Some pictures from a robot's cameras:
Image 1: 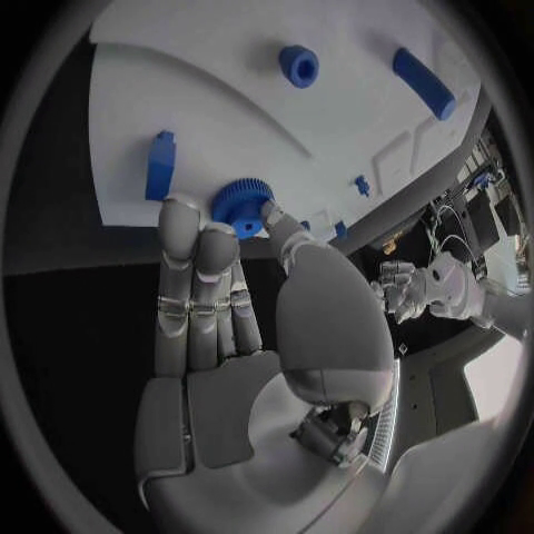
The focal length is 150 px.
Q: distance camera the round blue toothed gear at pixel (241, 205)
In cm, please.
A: 12.2 cm.
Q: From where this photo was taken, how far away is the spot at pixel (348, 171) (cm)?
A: 13.5 cm.
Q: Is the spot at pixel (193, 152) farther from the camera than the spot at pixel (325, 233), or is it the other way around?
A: The spot at pixel (325, 233).
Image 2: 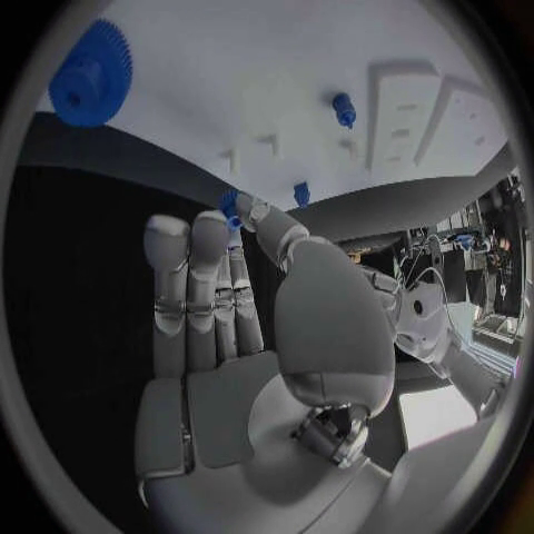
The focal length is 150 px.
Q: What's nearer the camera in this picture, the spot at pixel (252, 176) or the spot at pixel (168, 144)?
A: The spot at pixel (168, 144).
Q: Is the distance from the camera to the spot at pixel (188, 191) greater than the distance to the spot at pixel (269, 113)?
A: Yes.
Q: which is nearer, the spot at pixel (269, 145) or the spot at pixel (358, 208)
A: The spot at pixel (269, 145).
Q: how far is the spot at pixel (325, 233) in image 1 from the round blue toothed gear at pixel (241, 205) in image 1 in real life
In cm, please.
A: 21.4 cm.
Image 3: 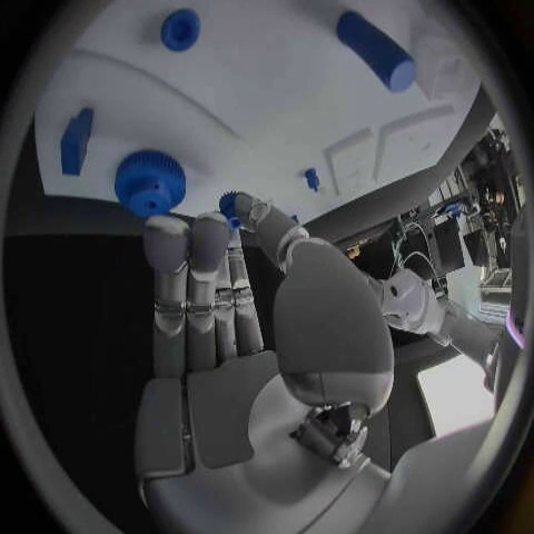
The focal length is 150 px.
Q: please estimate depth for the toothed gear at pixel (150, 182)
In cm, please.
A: 8.6 cm.
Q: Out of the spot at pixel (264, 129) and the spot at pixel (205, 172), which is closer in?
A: The spot at pixel (264, 129).
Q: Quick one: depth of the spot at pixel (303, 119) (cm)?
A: 9.0 cm.
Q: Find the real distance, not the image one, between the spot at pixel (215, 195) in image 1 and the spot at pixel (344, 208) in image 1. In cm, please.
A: 19.7 cm.
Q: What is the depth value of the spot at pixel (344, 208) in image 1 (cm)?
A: 21.3 cm.
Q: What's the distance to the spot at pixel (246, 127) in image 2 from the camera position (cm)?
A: 10.1 cm.
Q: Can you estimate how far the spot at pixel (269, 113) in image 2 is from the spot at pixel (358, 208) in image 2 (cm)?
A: 26.7 cm.
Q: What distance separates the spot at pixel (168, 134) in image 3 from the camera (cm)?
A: 7.4 cm.
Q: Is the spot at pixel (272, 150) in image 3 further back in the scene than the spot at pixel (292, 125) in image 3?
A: Yes.
